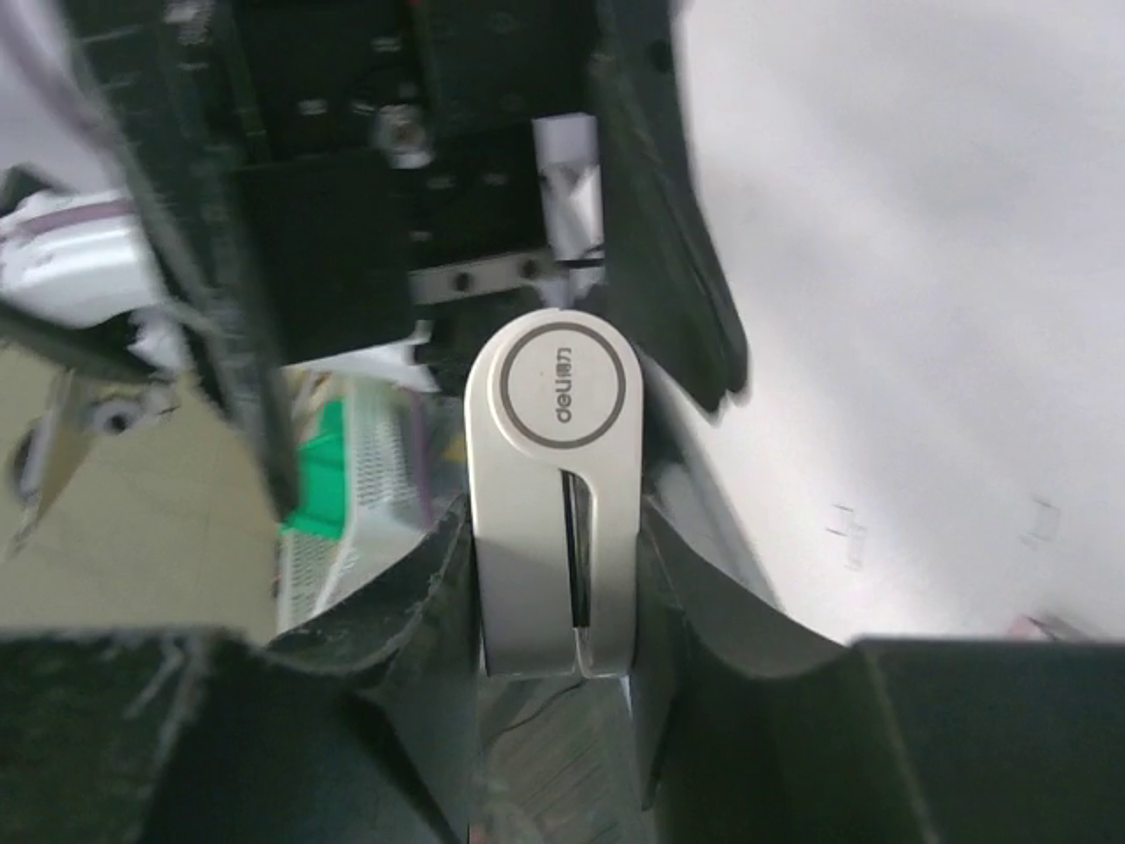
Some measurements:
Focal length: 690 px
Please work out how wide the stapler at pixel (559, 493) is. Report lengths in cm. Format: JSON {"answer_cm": 2.9}
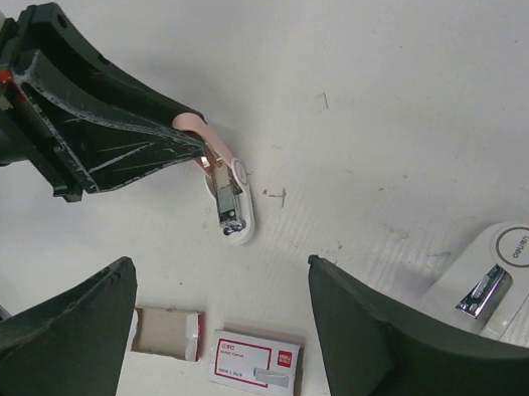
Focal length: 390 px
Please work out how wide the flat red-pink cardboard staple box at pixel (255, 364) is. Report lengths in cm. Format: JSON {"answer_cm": 3.7}
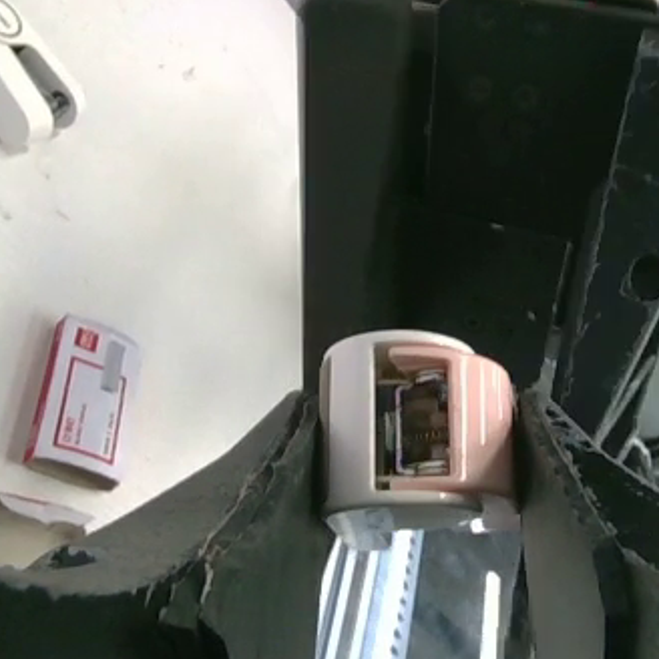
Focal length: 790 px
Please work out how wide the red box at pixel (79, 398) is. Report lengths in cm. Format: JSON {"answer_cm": 3.3}
